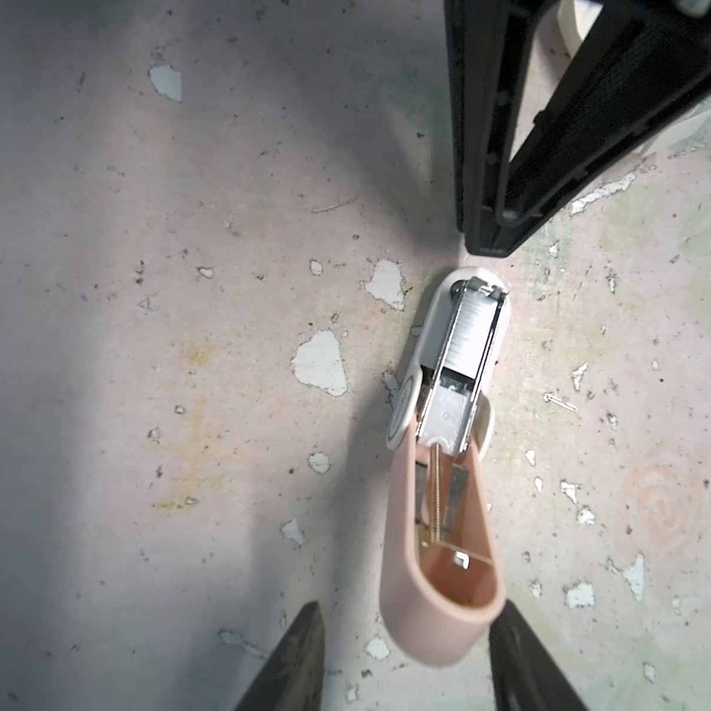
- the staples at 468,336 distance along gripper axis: 6.1 cm.
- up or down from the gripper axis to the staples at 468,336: Up.
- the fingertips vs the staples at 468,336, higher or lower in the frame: Lower.
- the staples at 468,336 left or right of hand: Right.
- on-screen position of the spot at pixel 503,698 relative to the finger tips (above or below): Below.
